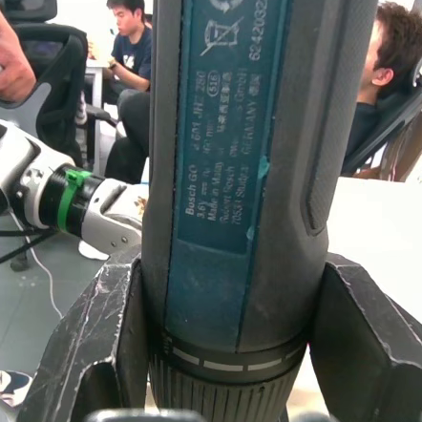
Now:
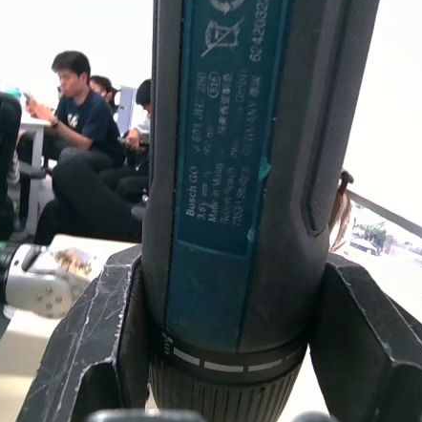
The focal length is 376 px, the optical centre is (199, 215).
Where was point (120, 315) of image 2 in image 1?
on the gripper
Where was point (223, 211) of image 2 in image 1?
moved
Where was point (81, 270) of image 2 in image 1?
hidden
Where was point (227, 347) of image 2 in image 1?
on the gripper
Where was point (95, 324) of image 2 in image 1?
on the gripper
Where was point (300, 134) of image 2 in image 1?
on the gripper
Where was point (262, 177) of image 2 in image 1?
moved
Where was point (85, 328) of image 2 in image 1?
on the gripper
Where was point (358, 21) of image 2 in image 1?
on the gripper
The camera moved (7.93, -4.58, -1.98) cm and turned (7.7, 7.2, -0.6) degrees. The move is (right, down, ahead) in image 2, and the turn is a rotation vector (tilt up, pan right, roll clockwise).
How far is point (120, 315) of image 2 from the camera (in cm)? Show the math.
Match in image 1: it moves with the camera, so can't triangulate
Depth by eye ~ 6.2 cm
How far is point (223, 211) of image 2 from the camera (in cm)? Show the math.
Match in image 1: it moved, so can't triangulate
Depth by eye ~ 6.2 cm
